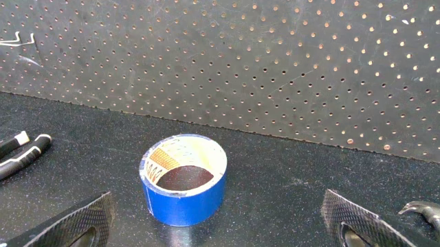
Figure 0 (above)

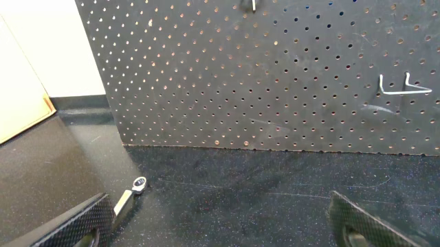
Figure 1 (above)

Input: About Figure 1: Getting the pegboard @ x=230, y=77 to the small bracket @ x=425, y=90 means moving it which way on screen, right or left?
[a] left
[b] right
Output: b
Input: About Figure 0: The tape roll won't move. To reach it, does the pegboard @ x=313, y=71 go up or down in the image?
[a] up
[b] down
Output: b
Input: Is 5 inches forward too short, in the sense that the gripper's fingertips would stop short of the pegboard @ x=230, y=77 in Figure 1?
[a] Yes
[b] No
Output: a
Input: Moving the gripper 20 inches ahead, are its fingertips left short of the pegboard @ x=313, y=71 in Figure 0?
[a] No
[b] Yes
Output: a
